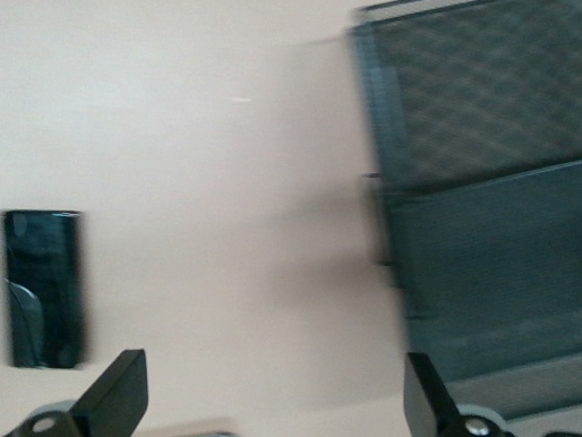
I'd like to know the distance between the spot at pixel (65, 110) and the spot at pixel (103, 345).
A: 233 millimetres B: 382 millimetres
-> A
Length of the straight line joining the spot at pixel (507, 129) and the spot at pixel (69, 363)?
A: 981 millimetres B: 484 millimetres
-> B
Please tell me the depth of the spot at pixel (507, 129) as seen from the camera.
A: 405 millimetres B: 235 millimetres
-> A
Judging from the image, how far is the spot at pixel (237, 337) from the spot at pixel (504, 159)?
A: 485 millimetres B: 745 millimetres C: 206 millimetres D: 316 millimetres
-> D
